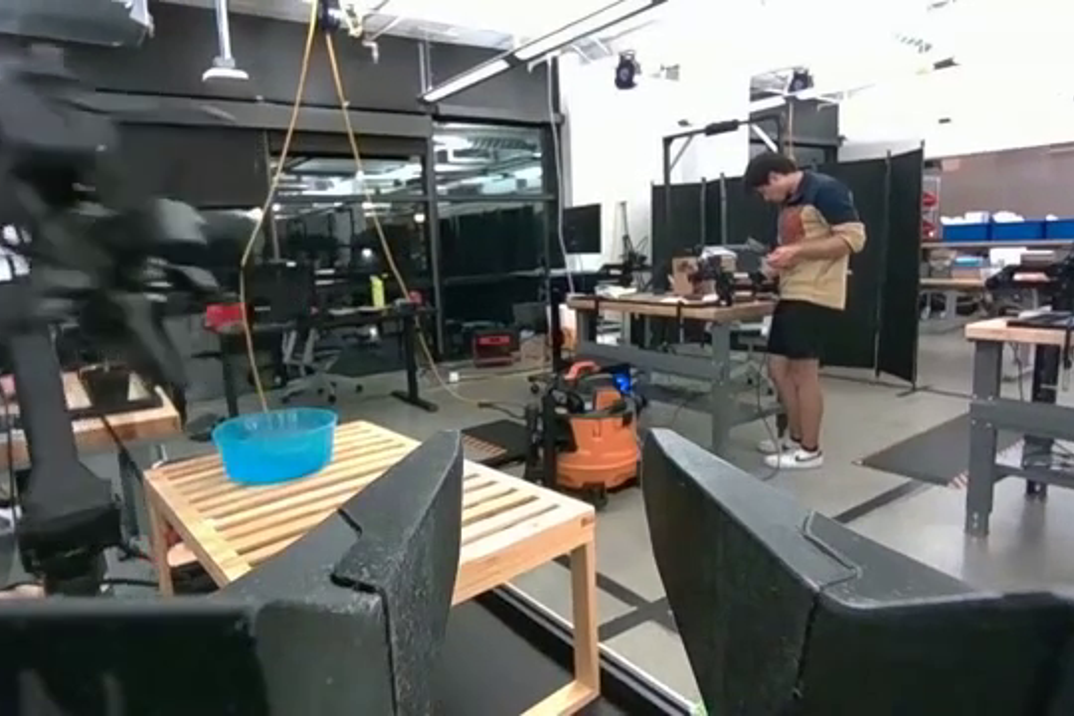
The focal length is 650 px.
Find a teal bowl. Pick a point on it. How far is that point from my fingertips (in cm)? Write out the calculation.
Where the fingertips would meet: pixel (567, 467), depth ≈ 10.9 cm
Teal bowl: pixel (275, 442), depth ≈ 60.2 cm
Ahead = object depth - fingertip depth = 60.2 - 10.9 = 49.3 cm
Right of the fingertips ≈ -22.3 cm
Down from the fingertips ≈ 6.1 cm
Distance = √(ahead² + right² + down²) = √(49.3² + (-22.3)² + 6.1²) = 54.5 cm
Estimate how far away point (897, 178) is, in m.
4.410
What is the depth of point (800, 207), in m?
2.971
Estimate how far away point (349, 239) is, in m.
4.642
